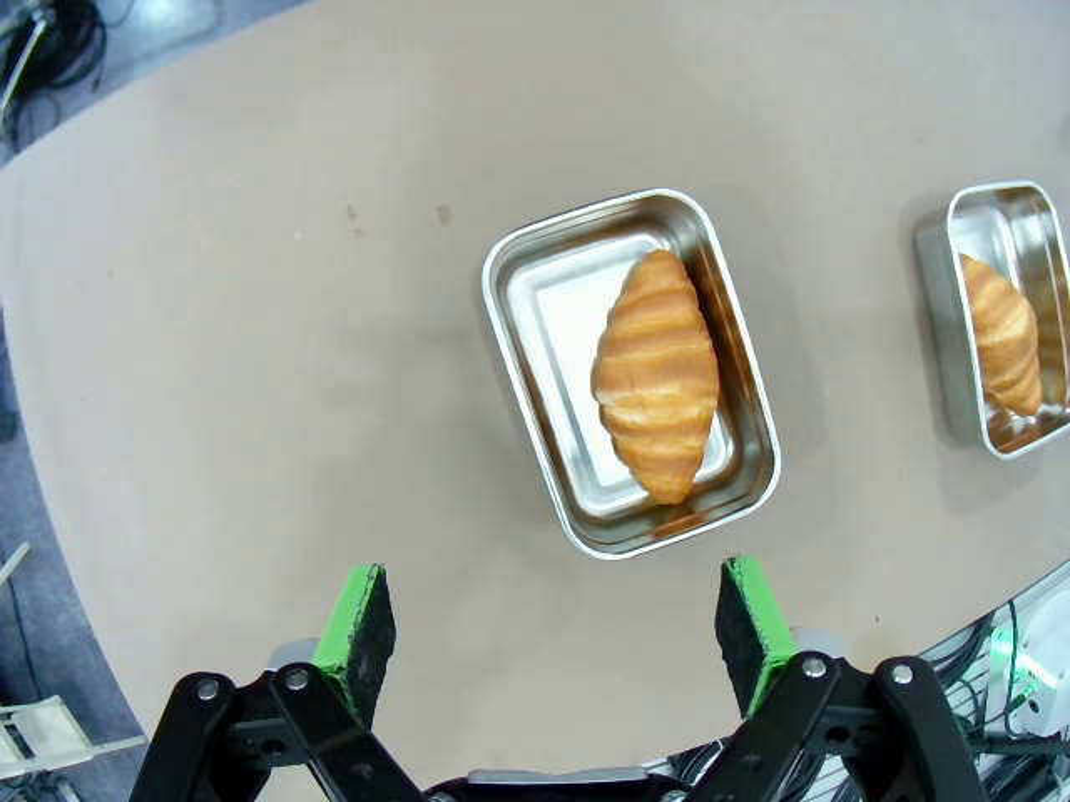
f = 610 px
**Question:** Is the croissant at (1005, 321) more or less of a hazard to an arm working on the right side of the view than to one on the left?
**Answer:** more

**Question:** Would the croissant be right of centre in a horizontally flipped copy of this image?
**Answer:** no

